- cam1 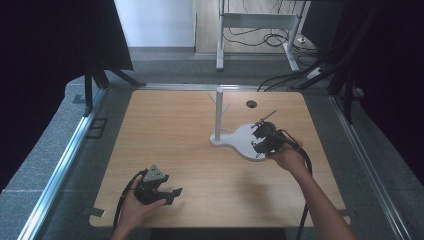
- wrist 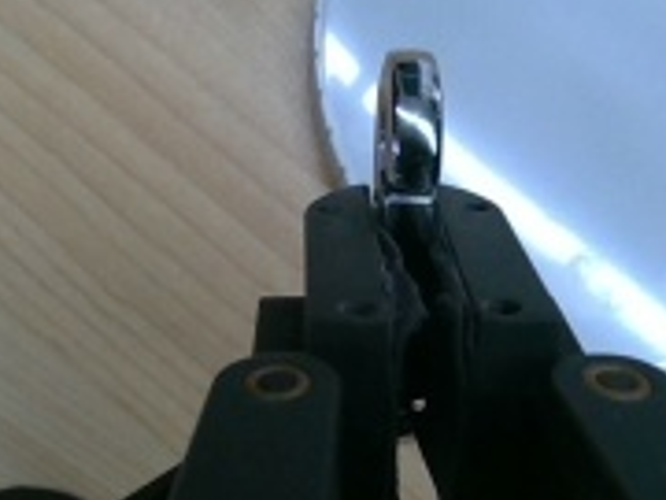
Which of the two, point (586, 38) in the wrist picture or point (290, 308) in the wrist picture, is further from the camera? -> Point (586, 38) in the wrist picture.
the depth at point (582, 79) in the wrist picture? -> 206 millimeters.
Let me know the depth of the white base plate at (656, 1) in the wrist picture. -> 209 millimeters.
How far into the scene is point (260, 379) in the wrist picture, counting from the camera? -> 74 millimeters.
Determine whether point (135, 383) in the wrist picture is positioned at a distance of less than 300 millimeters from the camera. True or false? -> True.
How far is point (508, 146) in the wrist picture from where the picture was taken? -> 202 millimeters.
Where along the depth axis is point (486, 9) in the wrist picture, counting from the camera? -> 205 millimeters.
